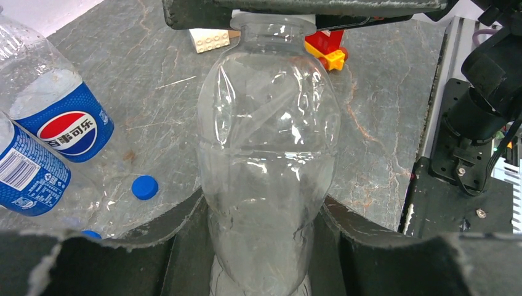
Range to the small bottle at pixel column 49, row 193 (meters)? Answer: 0.255
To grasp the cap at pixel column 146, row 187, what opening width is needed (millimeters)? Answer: 30
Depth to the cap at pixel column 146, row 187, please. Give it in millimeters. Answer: 333
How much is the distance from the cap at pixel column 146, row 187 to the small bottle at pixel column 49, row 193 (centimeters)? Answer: 9.8
